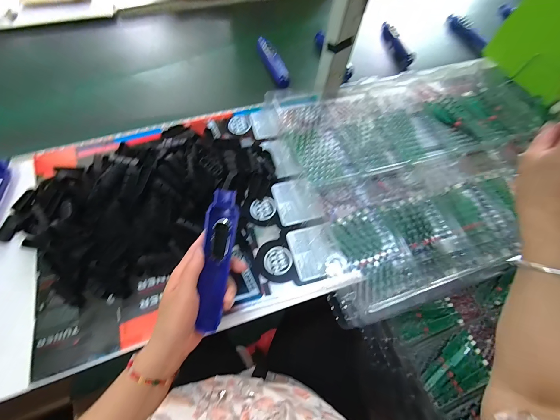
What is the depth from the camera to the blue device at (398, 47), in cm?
69.1
